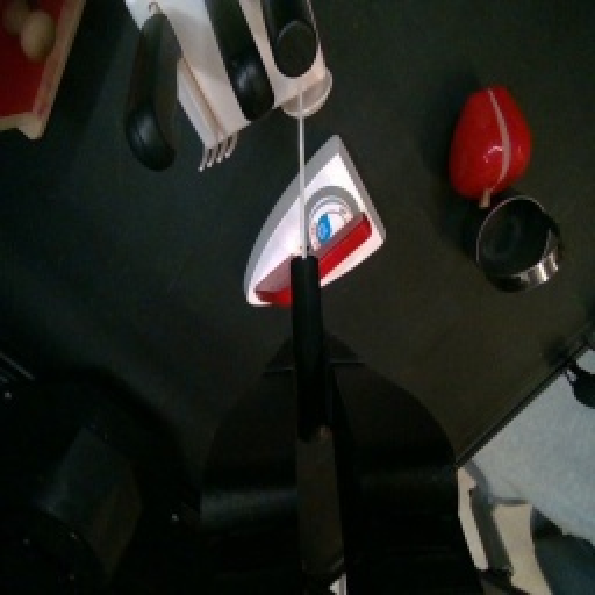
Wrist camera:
**Question:** I need to know which of point (442, 233) and point (538, 468) is farther from the camera.
**Answer:** Point (538, 468) is further.

**Question:** Find the distance between point (66, 49) and the camera. In metres, please.
**Answer:** About 0.261 metres.

**Question:** What is the distance between the camera and point (221, 203) in metres?
**Answer:** I'd say 0.306 metres.

